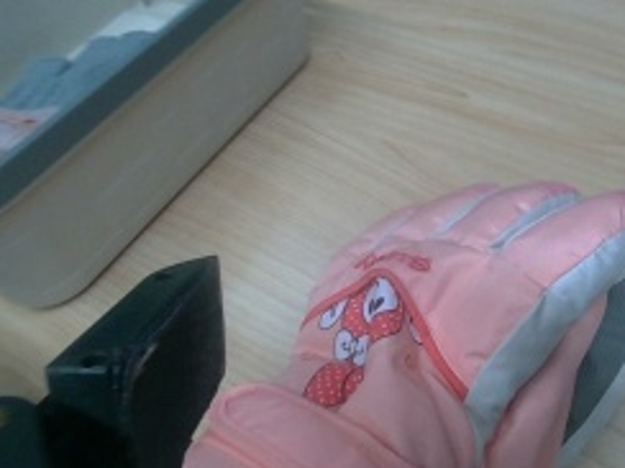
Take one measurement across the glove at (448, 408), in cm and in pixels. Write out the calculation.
Physical size ≈ 8.8 cm
Endpoints: (299, 338), (551, 456)
Size in the image = √((551 − 299)² + (456 − 338)²) = 278 px
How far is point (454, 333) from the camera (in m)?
0.157
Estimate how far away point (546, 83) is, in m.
0.342
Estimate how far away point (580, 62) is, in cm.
34.9
